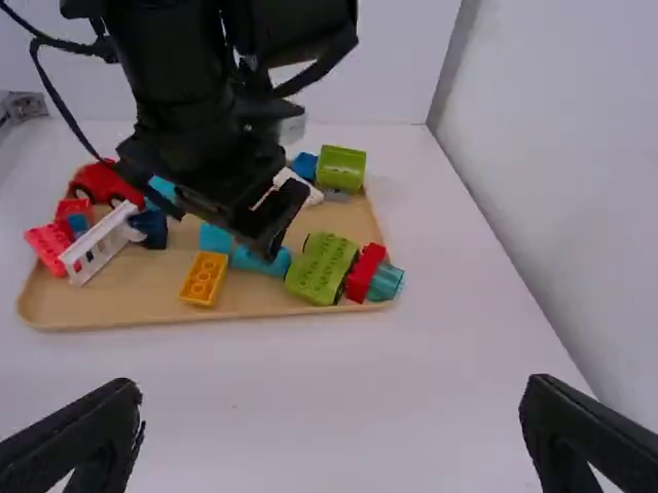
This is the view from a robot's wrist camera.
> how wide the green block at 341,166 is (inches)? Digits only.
2.5
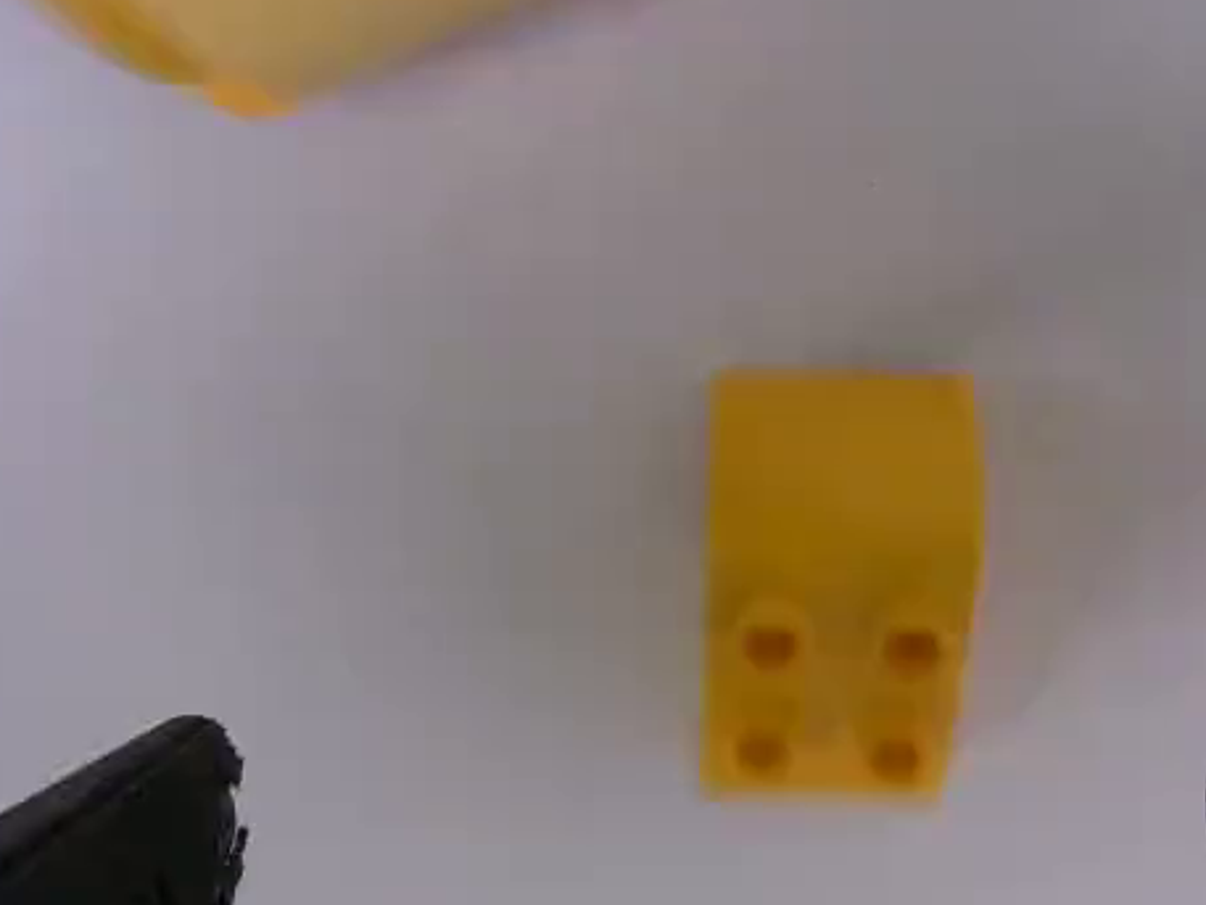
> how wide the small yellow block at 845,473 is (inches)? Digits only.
1.2
